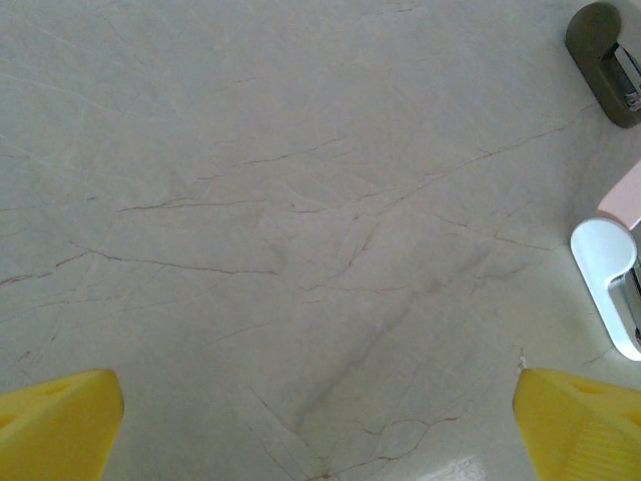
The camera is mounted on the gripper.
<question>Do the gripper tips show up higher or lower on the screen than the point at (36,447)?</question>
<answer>Higher</answer>
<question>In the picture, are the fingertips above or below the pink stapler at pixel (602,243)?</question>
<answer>Below</answer>
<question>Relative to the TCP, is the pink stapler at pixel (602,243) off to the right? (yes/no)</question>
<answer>Yes</answer>
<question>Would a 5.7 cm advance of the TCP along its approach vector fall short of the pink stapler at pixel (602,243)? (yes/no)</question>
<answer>Yes</answer>
